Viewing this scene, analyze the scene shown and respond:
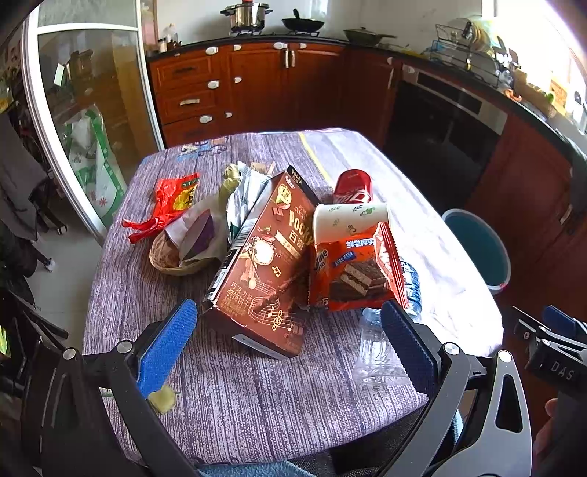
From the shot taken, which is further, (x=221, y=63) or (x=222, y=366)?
(x=221, y=63)

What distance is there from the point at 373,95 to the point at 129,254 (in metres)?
1.349

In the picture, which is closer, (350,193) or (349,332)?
(349,332)

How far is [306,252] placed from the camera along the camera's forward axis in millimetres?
241

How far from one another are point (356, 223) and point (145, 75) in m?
1.410

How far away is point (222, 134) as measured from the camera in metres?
1.339

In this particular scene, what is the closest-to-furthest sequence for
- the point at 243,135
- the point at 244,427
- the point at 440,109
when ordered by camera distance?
1. the point at 244,427
2. the point at 243,135
3. the point at 440,109

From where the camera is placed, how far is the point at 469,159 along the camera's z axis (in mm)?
604

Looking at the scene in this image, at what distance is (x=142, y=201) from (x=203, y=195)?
129 mm

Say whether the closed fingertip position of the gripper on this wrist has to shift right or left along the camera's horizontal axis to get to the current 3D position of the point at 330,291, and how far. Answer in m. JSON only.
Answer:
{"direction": "right", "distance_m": 0.037}

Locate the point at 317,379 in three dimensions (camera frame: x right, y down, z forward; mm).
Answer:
(30, 136, 188)

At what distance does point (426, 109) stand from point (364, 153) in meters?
0.620

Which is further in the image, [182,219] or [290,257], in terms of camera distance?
[182,219]

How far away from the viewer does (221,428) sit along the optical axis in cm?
15.0

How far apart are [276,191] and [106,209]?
3.407ft

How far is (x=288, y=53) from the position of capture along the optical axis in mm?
1011

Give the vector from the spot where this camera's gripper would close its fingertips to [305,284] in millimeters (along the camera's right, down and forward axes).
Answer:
(19, 12, 97)

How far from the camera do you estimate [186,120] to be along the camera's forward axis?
1.180m

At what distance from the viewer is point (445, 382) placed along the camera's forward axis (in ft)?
0.152

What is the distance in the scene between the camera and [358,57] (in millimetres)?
1000

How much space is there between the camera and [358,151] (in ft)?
1.590

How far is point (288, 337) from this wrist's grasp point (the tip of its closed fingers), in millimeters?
81

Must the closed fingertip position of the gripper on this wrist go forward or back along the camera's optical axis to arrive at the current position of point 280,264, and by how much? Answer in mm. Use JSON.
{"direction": "forward", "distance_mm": 77}

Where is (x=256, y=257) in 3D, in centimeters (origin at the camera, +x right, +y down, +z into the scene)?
(-2.6, 1.5, 18.6)

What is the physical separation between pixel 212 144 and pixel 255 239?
407 mm

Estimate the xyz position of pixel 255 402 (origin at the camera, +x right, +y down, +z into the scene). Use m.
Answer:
(-0.030, 0.156, 0.173)

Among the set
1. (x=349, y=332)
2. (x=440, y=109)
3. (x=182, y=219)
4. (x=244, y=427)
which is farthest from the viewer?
(x=440, y=109)
